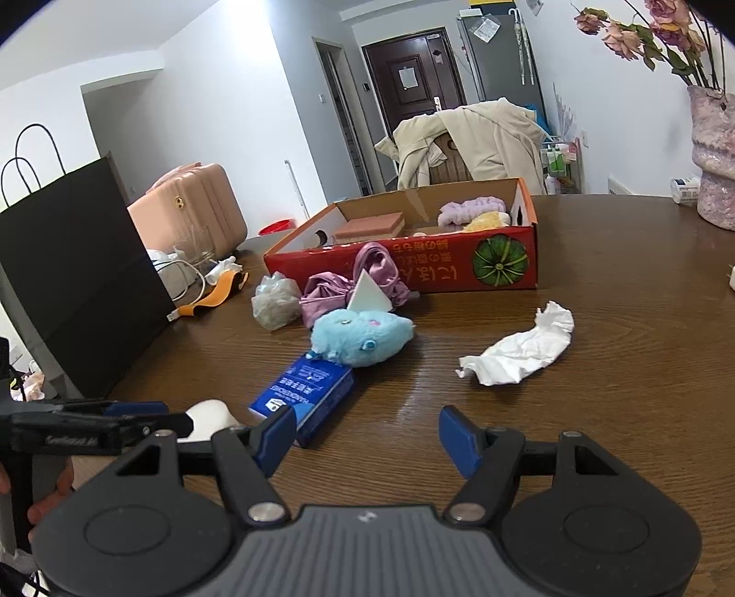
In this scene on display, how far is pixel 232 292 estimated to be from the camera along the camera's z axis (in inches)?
21.54

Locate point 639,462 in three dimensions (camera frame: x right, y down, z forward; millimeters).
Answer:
(164, 79, 147)

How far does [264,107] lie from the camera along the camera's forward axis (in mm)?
2363

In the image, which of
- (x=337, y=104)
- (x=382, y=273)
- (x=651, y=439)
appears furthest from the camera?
(x=337, y=104)

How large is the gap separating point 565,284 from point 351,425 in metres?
0.26

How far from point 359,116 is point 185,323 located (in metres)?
3.97

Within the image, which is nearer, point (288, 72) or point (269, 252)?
point (269, 252)

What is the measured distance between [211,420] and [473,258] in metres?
0.28

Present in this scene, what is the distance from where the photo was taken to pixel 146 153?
114.77 inches

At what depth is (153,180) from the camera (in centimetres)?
313.1

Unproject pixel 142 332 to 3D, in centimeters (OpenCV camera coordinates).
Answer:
(-37.0, 0.2, 46.8)

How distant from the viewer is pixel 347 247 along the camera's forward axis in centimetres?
36.5

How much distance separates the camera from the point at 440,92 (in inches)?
142.06

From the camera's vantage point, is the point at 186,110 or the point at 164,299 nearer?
the point at 164,299

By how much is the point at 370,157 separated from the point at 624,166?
3403 mm

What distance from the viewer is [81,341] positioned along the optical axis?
14.00 inches

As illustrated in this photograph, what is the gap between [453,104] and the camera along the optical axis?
11.998 ft

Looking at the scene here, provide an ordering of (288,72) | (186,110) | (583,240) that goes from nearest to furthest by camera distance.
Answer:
1. (583,240)
2. (288,72)
3. (186,110)

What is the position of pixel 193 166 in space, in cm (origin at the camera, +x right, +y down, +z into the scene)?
(-41.1, -38.5, 65.5)

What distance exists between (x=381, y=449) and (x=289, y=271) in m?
0.27

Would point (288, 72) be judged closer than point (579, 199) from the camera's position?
No

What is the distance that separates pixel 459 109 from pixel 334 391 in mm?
1109

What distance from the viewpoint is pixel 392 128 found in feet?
13.51
